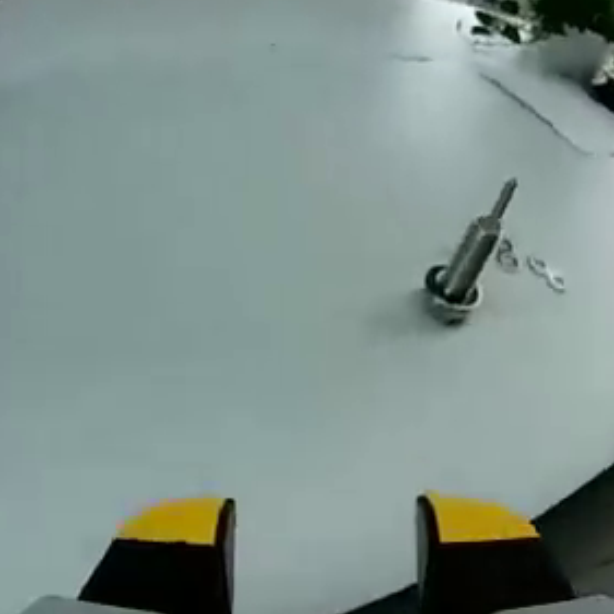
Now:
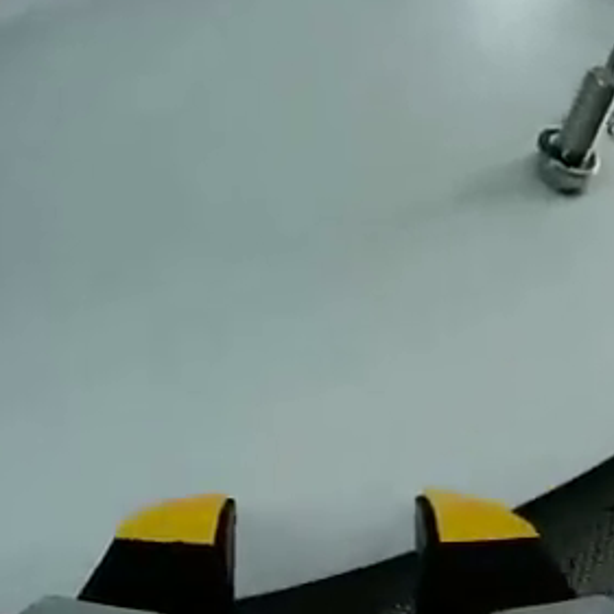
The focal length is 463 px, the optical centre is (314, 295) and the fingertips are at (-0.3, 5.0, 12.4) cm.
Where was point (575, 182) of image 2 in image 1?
[458, 315]
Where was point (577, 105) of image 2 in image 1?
[462, 251]
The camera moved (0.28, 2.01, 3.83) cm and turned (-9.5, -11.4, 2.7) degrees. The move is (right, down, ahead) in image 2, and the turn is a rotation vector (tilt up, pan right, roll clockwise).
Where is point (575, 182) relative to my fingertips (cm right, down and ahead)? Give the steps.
Match in image 1: (458, 315)
Lens distortion: too large to triangulate
Estimated depth ≈ 20.3 cm
Right of the camera ≈ 13.3 cm
Down from the camera ≈ -5.8 cm
Offset = (right, down, depth) - fingertips = (13.3, -5.8, 20.3) - (-0.3, 5.0, 12.4) = (13.6, -10.8, 7.9) cm
Between the fingers? no
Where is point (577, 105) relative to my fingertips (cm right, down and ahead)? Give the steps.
Match in image 1: (462, 251)
Lens distortion: too large to triangulate
Estimated depth ≈ 18.0 cm
Right of the camera ≈ 12.5 cm
Down from the camera ≈ -9.0 cm
Offset = (right, down, depth) - fingertips = (12.5, -9.0, 18.0) - (-0.3, 5.0, 12.4) = (12.8, -14.0, 5.6) cm
Between the fingers? no
